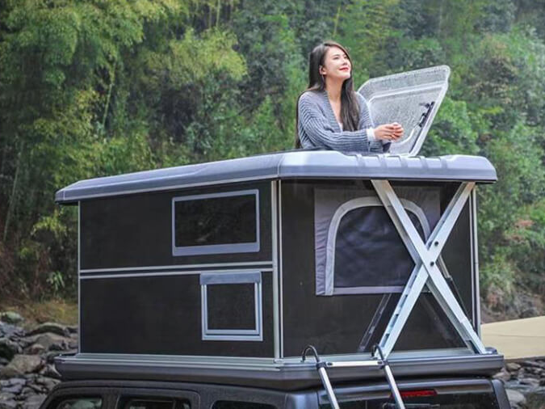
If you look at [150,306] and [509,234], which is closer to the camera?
[150,306]

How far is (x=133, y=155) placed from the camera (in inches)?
683

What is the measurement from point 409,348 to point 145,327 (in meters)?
1.12

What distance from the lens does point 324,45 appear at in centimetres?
485

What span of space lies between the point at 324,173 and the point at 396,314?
2.11ft

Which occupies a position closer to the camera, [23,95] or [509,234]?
[23,95]

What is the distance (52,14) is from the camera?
16309mm

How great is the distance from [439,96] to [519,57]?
1675 centimetres

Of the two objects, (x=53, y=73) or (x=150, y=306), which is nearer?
(x=150, y=306)

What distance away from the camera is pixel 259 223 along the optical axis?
161 inches

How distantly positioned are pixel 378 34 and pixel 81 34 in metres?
5.88

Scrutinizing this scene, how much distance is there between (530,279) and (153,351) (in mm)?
16220

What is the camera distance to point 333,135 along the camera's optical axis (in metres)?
4.54

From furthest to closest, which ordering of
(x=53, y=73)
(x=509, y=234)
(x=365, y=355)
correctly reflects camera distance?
1. (x=509, y=234)
2. (x=53, y=73)
3. (x=365, y=355)

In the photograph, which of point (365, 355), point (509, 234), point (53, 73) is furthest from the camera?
point (509, 234)

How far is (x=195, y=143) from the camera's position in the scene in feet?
59.5

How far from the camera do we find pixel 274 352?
13.2ft

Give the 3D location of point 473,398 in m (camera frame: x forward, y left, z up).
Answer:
(4.21, -0.76, -0.73)

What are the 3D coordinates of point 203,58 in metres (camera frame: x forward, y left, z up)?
(18.29, 1.14, 2.40)

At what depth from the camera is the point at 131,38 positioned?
17253mm

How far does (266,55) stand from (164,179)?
14.7 m

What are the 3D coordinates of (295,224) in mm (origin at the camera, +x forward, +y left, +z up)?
(4081, -86, -73)

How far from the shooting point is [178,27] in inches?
710
